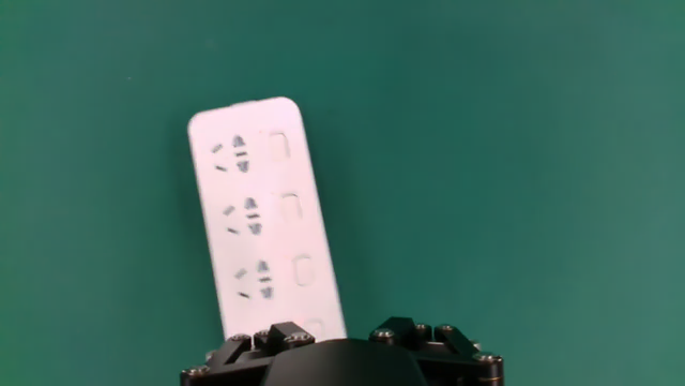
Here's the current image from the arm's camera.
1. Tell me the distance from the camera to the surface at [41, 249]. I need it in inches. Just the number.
13.2
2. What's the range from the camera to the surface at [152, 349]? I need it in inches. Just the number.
13.0
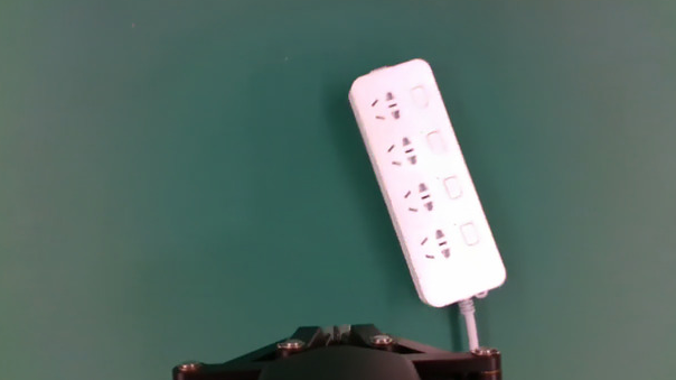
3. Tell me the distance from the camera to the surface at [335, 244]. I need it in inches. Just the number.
17.7
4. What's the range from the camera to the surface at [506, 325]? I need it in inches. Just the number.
17.7
